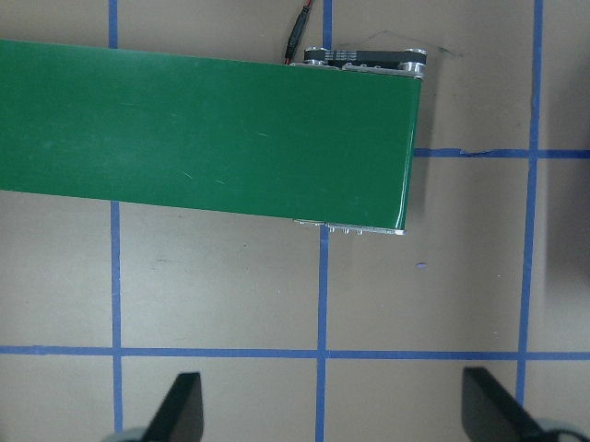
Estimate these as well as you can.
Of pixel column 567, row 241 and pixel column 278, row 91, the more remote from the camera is pixel column 567, row 241.
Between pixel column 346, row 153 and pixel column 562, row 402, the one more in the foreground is pixel column 346, row 153.
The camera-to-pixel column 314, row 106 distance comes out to 41.9 cm.
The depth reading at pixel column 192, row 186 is 42.3 cm.
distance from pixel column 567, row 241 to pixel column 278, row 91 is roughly 37.6 cm
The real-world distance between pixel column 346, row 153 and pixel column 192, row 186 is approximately 15.6 cm.
